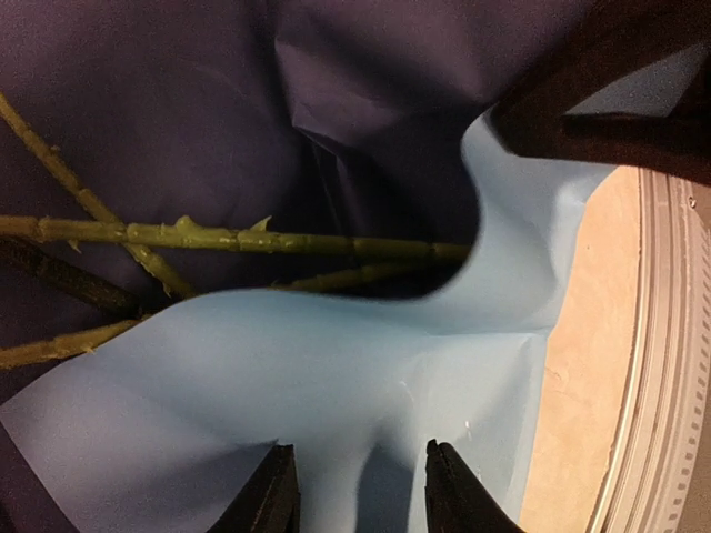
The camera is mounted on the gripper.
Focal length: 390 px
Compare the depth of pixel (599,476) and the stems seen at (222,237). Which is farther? Pixel (599,476)
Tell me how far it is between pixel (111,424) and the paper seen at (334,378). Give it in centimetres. 5.9 cm
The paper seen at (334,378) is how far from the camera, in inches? 3.9 in
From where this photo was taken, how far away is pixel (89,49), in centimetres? 9.2 cm
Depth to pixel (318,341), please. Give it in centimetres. 9.8 cm
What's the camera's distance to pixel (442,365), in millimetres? 115 mm
